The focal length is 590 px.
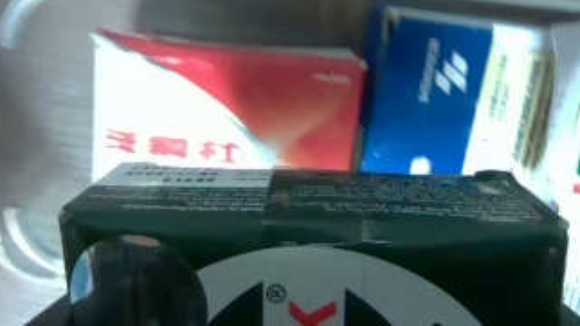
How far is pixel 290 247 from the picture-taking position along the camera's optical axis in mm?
68

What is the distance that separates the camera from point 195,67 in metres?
0.149

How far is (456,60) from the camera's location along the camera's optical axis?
152mm

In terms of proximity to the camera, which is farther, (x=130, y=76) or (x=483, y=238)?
(x=130, y=76)

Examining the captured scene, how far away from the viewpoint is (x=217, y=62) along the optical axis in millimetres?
150

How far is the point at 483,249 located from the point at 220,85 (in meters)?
0.096

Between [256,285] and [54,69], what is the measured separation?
0.475 ft

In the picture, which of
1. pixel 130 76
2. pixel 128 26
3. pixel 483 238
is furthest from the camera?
pixel 128 26

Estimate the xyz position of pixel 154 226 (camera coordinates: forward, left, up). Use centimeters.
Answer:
(7.0, 1.6, -0.7)

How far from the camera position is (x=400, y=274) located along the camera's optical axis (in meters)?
0.067

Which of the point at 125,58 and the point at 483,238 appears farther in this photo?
the point at 125,58

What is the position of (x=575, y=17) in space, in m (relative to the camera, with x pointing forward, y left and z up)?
(0.180, -0.092, 0.047)

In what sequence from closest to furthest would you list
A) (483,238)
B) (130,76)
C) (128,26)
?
(483,238) < (130,76) < (128,26)

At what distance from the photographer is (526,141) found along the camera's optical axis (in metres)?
0.159

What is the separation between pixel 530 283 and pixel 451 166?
0.095 meters

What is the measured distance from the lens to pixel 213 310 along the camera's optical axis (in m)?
0.070

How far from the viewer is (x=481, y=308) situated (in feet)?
0.224

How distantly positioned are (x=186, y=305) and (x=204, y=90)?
3.42 inches

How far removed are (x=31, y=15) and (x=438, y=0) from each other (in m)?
0.127

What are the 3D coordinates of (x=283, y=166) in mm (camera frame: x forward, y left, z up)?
(155, 1, -1)

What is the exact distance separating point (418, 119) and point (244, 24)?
0.064 meters

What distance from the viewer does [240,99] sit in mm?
150

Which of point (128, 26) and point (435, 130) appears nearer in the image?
point (435, 130)
